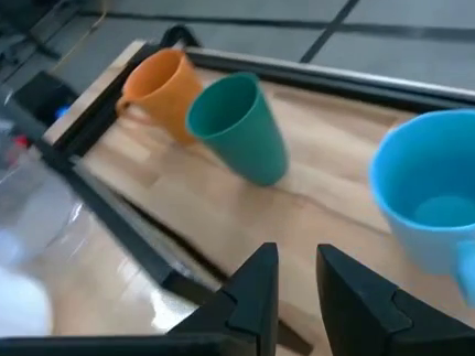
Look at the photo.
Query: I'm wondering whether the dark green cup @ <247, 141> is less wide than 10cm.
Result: yes
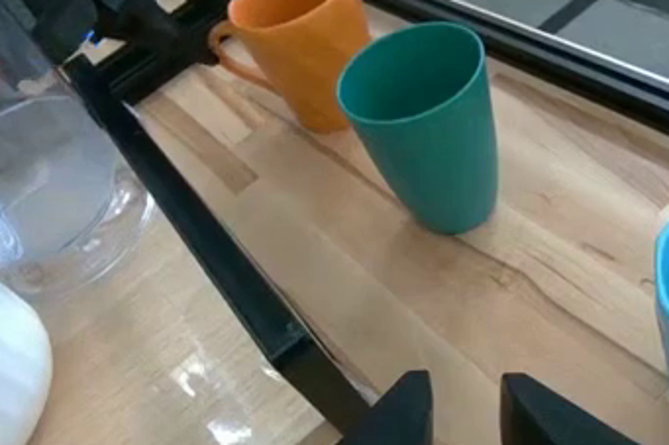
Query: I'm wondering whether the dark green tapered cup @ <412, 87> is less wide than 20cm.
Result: yes
